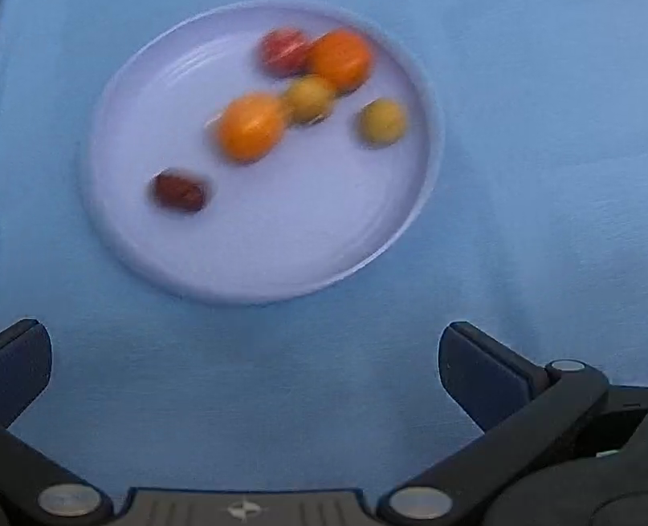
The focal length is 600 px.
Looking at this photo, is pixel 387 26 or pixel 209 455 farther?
pixel 387 26

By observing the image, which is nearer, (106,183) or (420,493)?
(420,493)

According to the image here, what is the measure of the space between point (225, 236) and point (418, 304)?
10.9 centimetres

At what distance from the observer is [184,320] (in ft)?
1.005

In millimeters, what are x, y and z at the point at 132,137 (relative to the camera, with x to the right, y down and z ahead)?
(-113, -74, 337)

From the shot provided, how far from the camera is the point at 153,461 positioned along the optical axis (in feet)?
0.922

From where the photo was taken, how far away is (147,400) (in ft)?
0.956

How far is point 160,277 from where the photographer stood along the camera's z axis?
0.293 meters

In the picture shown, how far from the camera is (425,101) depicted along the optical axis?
32.6cm

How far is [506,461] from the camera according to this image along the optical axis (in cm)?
7.4

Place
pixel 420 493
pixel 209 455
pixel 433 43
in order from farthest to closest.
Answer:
1. pixel 433 43
2. pixel 209 455
3. pixel 420 493

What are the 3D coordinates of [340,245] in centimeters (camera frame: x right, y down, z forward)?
(0.8, -0.9, 31.7)

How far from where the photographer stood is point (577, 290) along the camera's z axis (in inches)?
11.96

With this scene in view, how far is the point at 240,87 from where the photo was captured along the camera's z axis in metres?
0.354

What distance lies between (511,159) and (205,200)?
177mm

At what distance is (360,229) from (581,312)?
5.08 inches

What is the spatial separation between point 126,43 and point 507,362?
0.361 meters

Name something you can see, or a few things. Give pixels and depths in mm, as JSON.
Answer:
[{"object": "lilac plate", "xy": [186, 263], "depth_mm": 312}]
